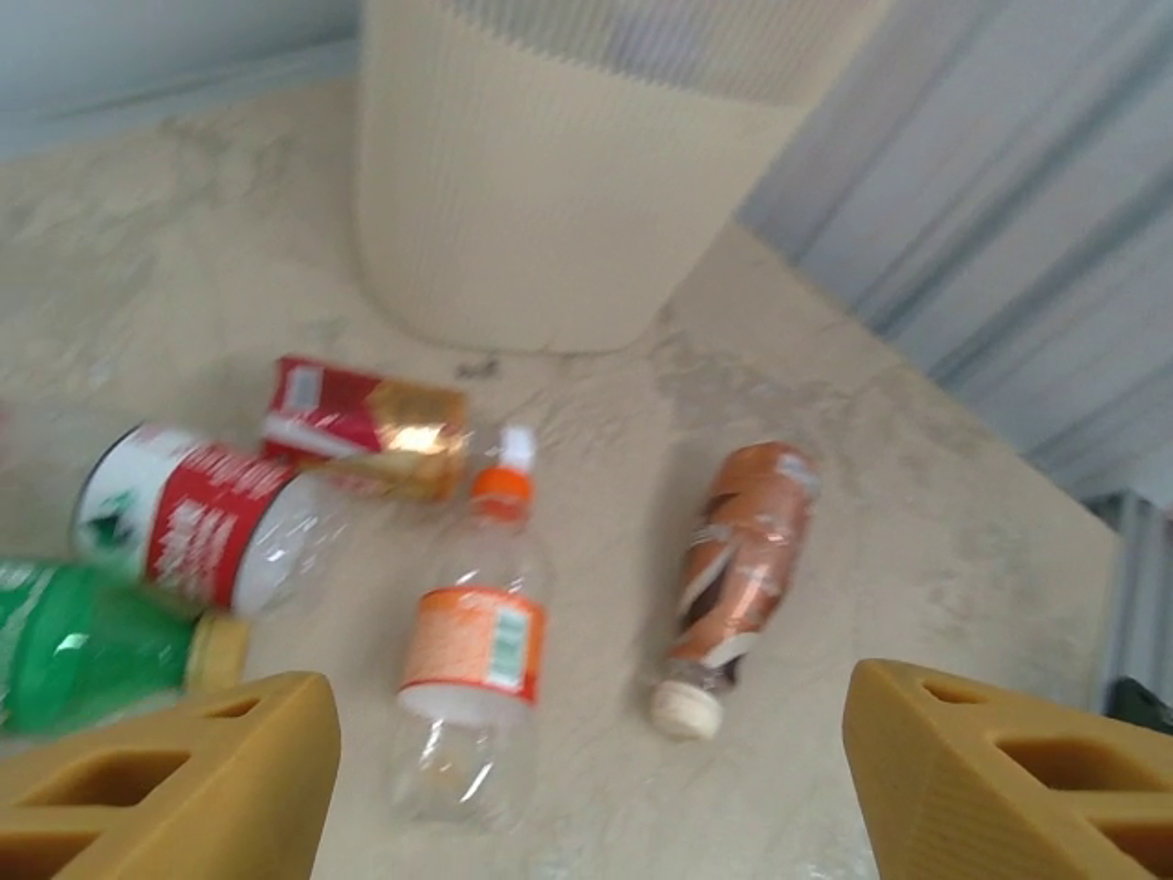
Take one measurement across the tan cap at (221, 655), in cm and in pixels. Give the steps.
Real span: about 1.9 cm
Endpoints: (192, 649), (244, 660)
Span in the image = sqrt((244 - 192)^2 + (660 - 649)^2) = 53 px
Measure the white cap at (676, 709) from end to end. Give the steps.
Real span: about 3.3 cm
Endpoints: (650, 704), (720, 718)
Span in the image = sqrt((720 - 650)^2 + (718 - 704)^2) = 71 px
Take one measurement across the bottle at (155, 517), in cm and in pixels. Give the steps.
Real span: about 6.1 cm
Endpoints: (138, 581), (180, 429)
Span in the image = sqrt((180 - 138)^2 + (581 - 429)^2) = 158 px
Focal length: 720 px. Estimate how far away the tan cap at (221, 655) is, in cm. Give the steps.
Distance = focal length * real span / span in the image = 720 * 1.9 / 53 = 25.8 cm
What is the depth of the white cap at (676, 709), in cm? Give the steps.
Distance = focal length * real span / span in the image = 720 * 3.3 / 71 = 33.5 cm
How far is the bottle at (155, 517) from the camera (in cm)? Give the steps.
Distance = focal length * real span / span in the image = 720 * 6.1 / 158 = 27.8 cm
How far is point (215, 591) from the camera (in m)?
0.271
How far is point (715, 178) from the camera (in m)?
0.358
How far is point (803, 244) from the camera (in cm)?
68.5
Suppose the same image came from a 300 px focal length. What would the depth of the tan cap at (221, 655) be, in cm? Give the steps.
Distance = focal length * real span / span in the image = 300 * 1.9 / 53 = 10.8 cm
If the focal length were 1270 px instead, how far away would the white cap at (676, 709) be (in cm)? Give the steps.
Distance = focal length * real span / span in the image = 1270 * 3.3 / 71 = 59.0 cm
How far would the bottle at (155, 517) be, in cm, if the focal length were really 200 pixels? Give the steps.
Distance = focal length * real span / span in the image = 200 * 6.1 / 158 = 7.7 cm
